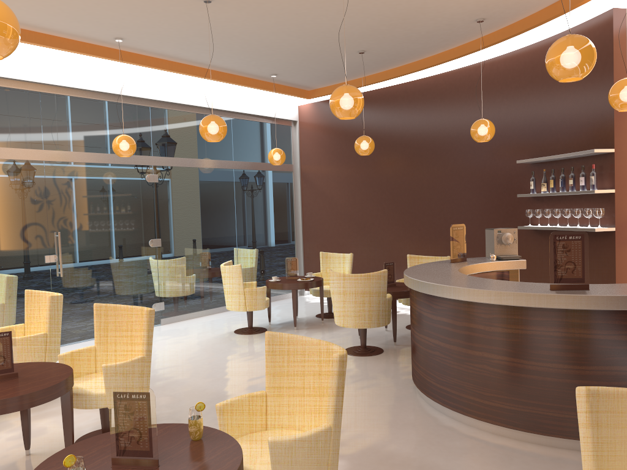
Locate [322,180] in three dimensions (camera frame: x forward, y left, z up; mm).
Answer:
(10476, -183, 1057)

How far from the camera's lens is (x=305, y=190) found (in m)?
10.8

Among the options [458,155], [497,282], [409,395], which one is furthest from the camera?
[458,155]

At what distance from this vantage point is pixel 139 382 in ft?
13.3

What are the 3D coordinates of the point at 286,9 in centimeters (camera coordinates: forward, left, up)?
(614, 31, 255)

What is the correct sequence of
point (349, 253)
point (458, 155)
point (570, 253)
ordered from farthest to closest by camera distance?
point (349, 253) > point (458, 155) > point (570, 253)

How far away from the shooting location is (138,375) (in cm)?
404

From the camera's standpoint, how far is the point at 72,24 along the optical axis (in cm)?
638

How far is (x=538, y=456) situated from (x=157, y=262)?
630cm

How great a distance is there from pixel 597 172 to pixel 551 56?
10.9 ft

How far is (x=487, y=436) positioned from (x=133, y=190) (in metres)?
6.13

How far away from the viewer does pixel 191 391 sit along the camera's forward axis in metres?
5.30

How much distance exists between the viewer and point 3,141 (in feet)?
22.3

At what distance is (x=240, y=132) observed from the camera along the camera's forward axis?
9758 millimetres

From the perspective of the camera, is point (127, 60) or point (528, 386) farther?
point (127, 60)

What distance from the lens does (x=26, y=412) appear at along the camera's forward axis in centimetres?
397

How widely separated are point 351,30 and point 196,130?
10.9ft

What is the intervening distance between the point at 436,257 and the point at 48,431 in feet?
17.7

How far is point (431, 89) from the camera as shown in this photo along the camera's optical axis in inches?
342

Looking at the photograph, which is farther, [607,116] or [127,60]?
[127,60]

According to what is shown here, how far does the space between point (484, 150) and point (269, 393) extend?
5947 mm

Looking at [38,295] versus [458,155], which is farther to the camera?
[458,155]

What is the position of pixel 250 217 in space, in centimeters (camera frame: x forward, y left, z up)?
(994, 116, 32)
